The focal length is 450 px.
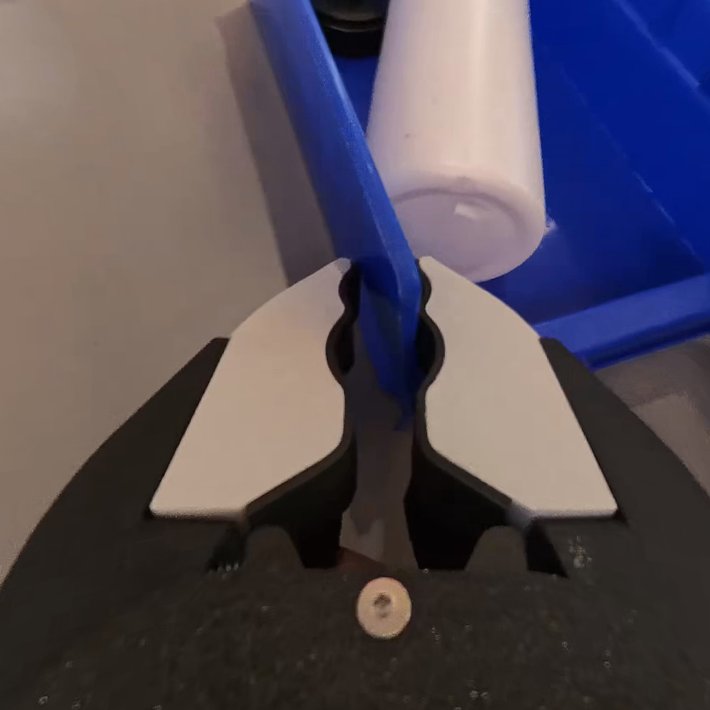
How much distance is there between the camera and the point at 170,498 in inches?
2.74

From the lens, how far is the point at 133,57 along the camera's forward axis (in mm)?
231

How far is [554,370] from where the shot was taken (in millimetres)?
84

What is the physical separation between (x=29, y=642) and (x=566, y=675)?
58 mm

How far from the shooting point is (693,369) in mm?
196

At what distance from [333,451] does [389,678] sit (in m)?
0.031

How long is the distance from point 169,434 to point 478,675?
5.6cm

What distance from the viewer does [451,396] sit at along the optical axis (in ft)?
0.265

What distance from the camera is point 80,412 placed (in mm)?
169

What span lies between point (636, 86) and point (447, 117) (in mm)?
161

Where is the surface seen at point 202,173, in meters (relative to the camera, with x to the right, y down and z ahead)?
(-0.072, -0.088, 0.209)

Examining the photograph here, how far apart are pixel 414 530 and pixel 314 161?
0.147m

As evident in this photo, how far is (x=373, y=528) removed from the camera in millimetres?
164

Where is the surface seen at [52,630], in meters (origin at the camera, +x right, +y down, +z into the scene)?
(-0.034, 0.030, 0.058)

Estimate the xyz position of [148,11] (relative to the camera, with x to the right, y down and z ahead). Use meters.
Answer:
(-0.119, -0.200, 0.245)

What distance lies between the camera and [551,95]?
9.76 inches

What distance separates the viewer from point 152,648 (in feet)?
0.171

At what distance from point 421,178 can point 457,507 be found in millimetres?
102
